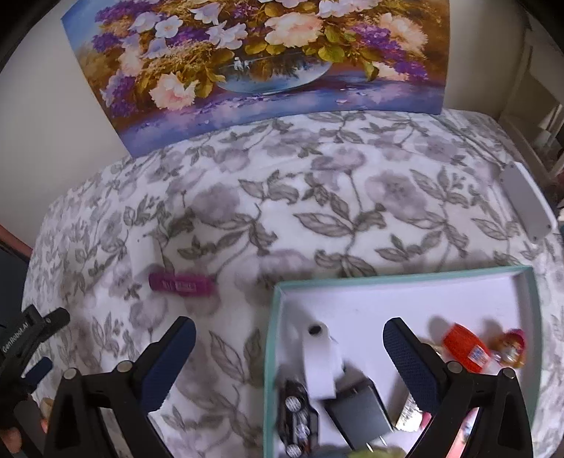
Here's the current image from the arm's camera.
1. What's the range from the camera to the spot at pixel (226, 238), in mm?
245 millimetres
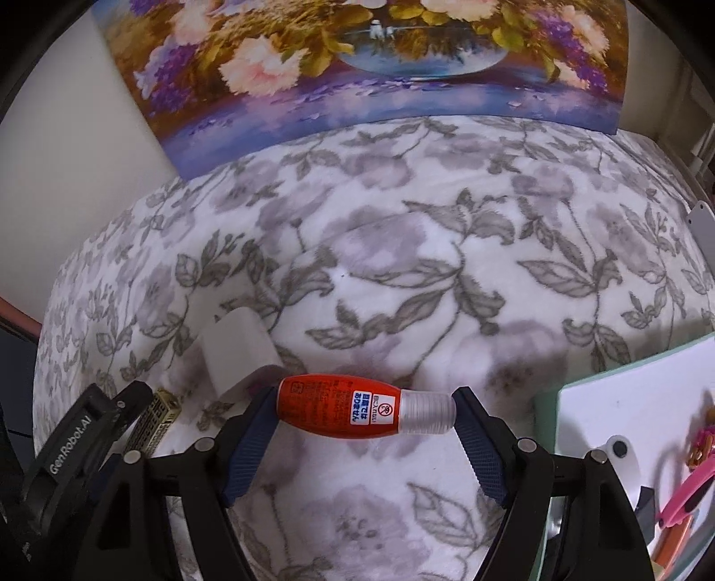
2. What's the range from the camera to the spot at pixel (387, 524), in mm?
117 millimetres
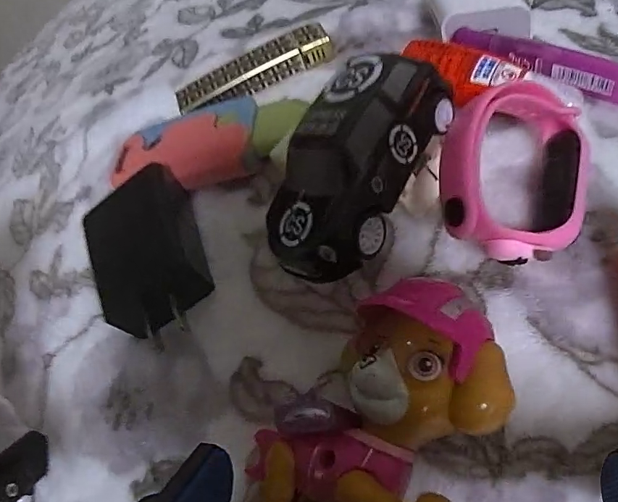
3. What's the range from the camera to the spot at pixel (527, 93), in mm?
124 millimetres
